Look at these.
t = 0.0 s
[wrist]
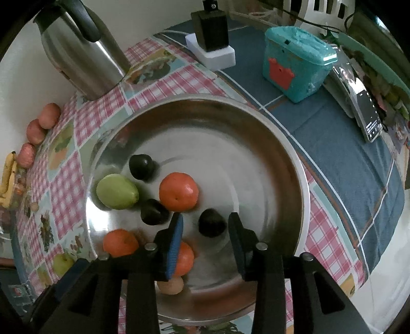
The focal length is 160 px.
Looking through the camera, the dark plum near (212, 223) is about 13 cm away.
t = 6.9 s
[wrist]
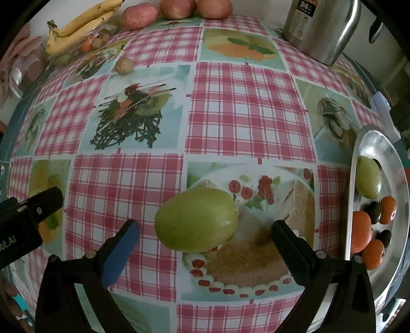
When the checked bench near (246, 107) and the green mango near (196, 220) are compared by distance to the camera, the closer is the green mango.
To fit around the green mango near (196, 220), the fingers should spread 5 cm.
